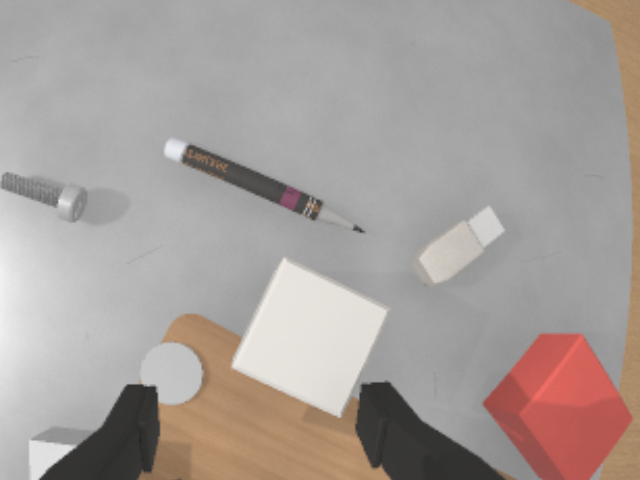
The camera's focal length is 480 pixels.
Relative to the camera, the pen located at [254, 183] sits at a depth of 7 inches.
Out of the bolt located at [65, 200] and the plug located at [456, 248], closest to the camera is the bolt.
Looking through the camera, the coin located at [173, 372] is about 7 inches away.
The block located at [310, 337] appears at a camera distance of 6 inches.
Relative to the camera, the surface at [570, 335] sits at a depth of 7 inches.
